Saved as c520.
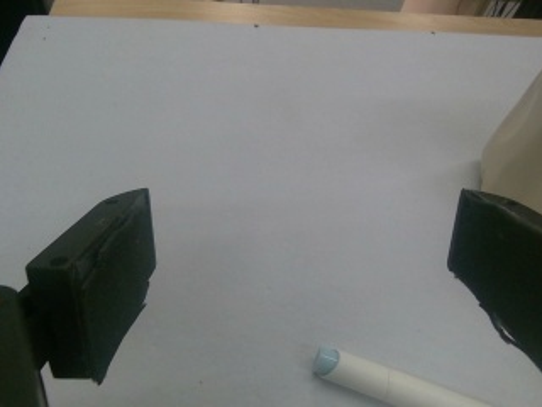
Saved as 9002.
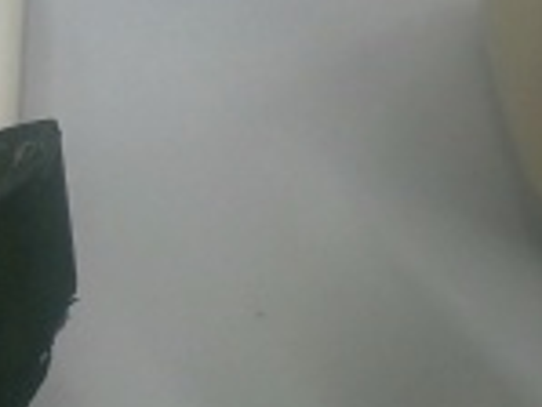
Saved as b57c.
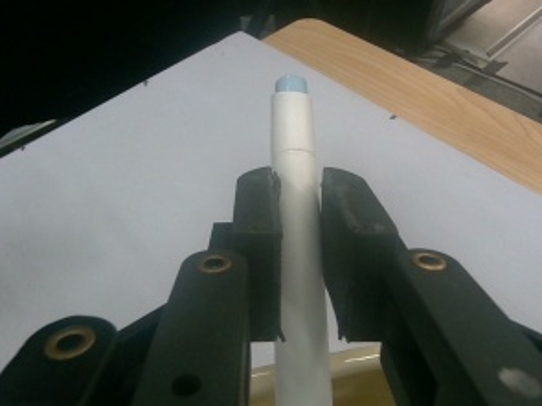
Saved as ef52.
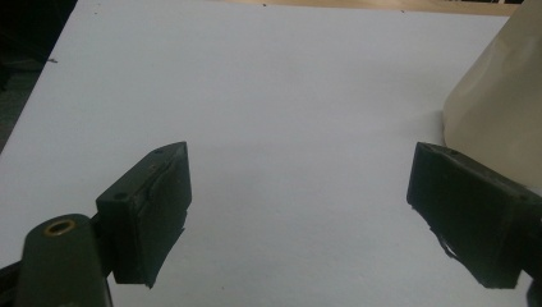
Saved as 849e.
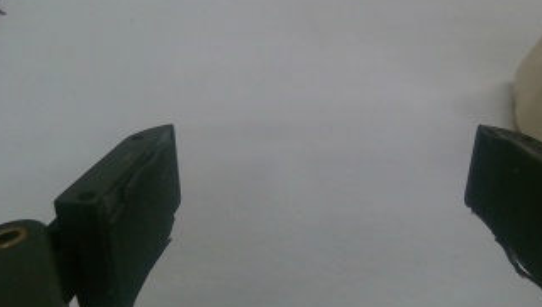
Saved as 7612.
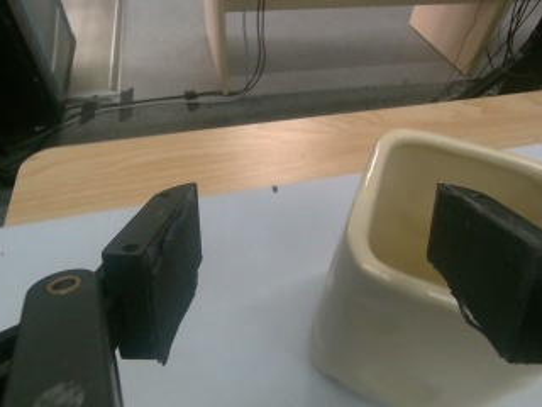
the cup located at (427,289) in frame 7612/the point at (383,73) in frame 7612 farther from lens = point at (383,73) in frame 7612
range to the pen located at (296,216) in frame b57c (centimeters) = 9
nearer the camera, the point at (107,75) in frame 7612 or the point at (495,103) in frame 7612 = point at (495,103) in frame 7612
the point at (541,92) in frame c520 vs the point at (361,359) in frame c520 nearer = point at (361,359) in frame c520
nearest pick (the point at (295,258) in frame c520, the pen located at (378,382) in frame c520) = pen located at (378,382) in frame c520
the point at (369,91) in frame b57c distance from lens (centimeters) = 40
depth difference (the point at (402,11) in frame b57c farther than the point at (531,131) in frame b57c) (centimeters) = 104
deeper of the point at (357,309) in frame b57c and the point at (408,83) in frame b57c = point at (408,83) in frame b57c
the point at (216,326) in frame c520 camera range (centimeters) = 16
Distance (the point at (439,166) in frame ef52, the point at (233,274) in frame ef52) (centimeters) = 11
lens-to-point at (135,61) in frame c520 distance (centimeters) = 29
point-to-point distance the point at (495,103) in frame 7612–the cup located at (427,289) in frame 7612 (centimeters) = 40
